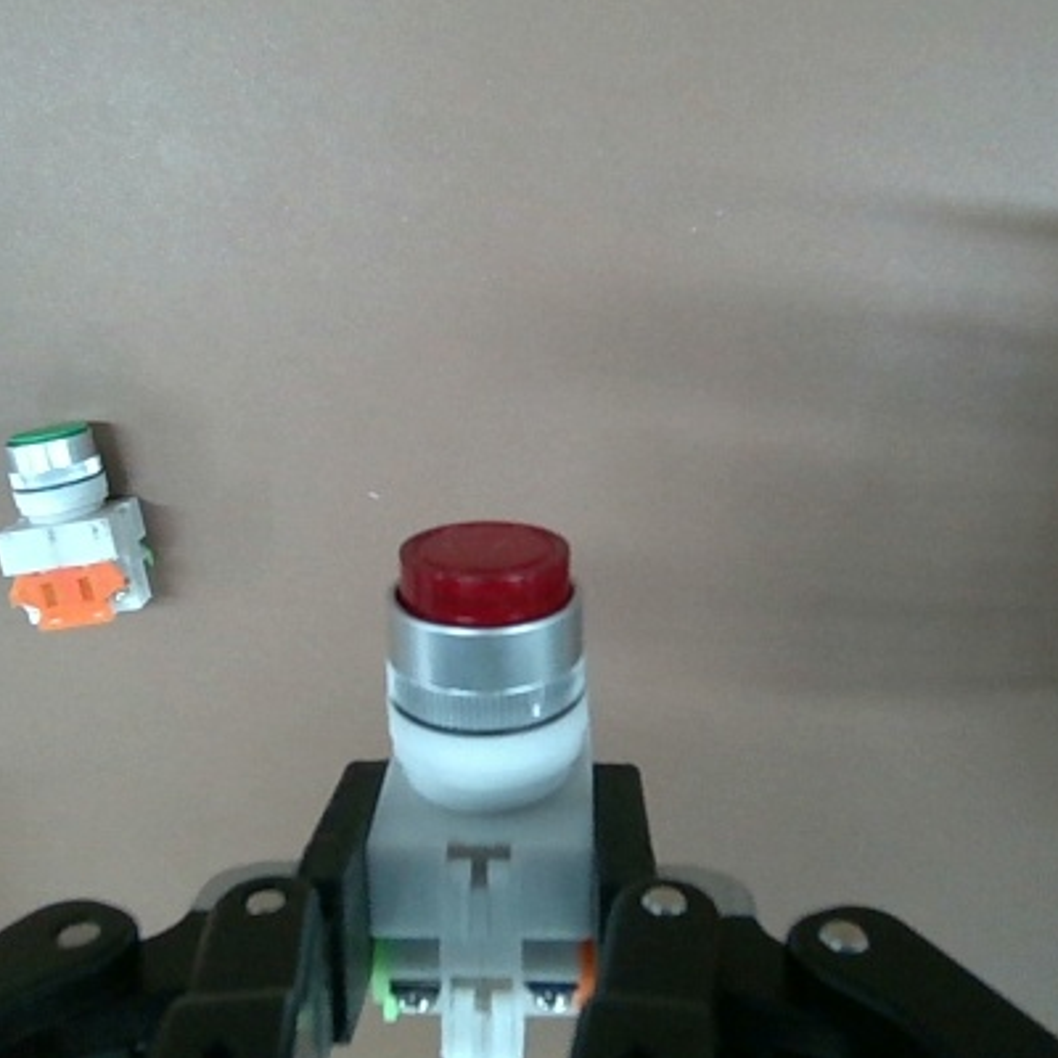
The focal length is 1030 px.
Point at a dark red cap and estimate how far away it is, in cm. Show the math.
Location: (472, 572)
Endpoints: (400, 573), (567, 573)
Span in pixels = 567 − 400 = 167 px
Real span ≈ 2.2 cm
Distance = focal length × real span / span in pixels = 1030 × 2.2 / 167 = 13.6 cm
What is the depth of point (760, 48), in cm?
32.6
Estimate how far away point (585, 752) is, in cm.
14.9
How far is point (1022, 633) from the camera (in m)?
0.378
